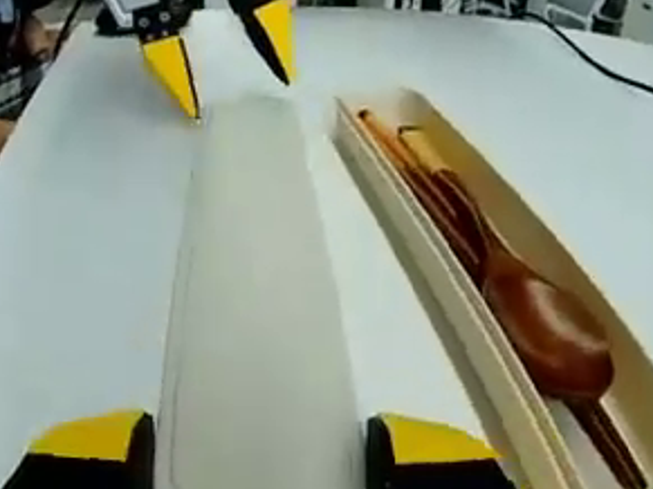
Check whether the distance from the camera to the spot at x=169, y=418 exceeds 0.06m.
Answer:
Yes
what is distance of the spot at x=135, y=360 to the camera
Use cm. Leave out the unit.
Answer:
13.9
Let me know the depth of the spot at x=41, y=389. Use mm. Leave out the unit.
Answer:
124
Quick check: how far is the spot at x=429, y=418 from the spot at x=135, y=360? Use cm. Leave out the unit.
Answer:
9.3
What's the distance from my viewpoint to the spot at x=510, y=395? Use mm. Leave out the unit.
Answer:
124
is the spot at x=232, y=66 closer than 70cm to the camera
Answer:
Yes
